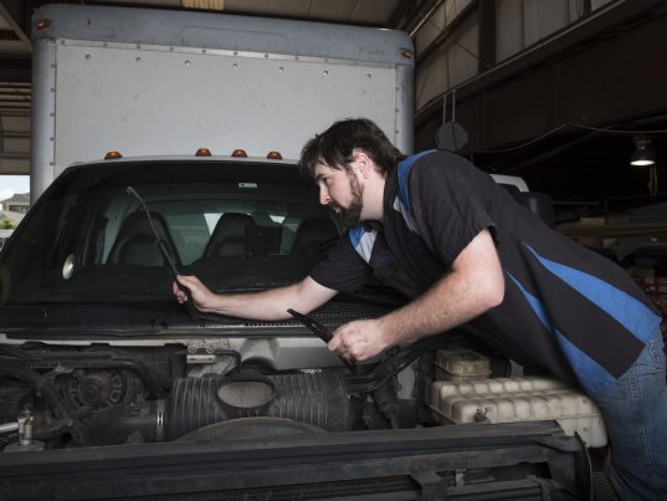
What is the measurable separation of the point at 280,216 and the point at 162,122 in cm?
109

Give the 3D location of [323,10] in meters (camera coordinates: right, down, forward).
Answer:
(-0.15, -3.72, 9.41)

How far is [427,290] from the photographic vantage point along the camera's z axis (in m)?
1.91

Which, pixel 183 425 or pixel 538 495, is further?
pixel 183 425

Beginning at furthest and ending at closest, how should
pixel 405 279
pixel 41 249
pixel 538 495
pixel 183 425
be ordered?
pixel 41 249, pixel 405 279, pixel 183 425, pixel 538 495

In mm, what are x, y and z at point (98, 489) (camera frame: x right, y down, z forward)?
(-493, 501, 1273)

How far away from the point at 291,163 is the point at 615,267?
1809 millimetres

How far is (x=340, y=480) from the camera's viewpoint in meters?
1.39

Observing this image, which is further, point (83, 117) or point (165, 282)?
point (83, 117)

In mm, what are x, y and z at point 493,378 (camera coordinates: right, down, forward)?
(531, 424, 2016)

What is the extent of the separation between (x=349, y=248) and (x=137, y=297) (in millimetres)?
817

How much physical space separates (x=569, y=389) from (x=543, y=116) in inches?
207

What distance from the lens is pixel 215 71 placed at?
11.7ft

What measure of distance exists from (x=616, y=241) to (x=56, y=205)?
5.74 m

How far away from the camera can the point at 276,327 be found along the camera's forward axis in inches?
85.8

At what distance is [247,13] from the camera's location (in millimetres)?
9712

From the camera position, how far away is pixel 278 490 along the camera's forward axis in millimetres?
1370

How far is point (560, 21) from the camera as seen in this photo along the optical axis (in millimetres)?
6548

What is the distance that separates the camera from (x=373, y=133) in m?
2.02

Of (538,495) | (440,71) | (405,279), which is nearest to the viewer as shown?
(538,495)

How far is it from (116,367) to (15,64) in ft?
38.9

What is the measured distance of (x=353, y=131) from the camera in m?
2.02
